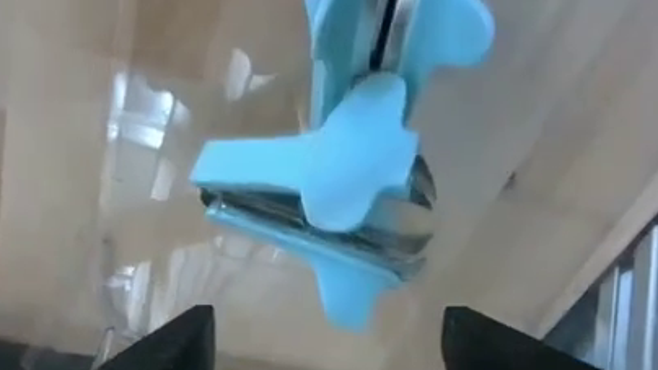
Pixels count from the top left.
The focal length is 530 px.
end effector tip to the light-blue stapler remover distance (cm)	3.2
